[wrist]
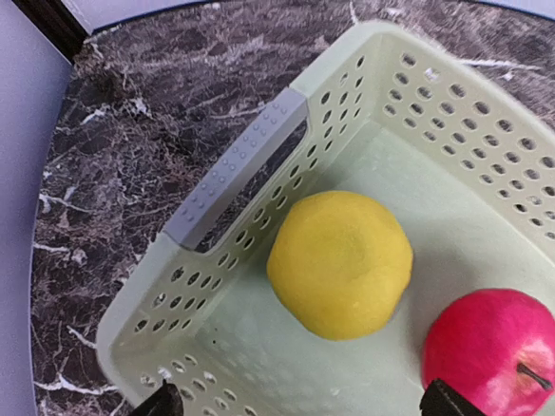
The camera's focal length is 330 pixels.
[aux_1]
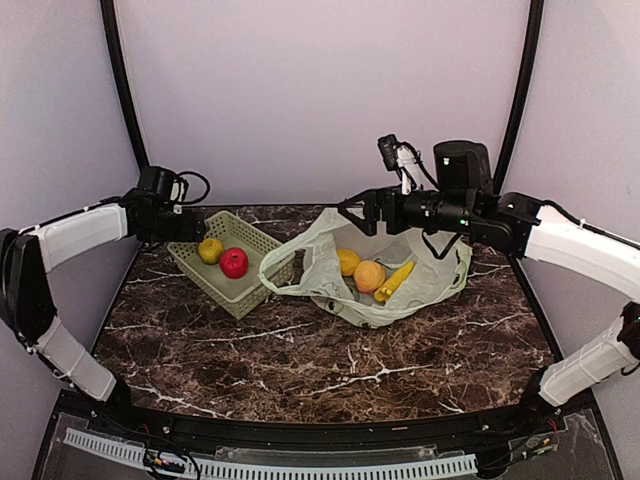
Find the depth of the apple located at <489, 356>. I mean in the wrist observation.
0.117 m
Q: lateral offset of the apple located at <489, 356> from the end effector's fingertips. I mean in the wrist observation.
0.082 m right
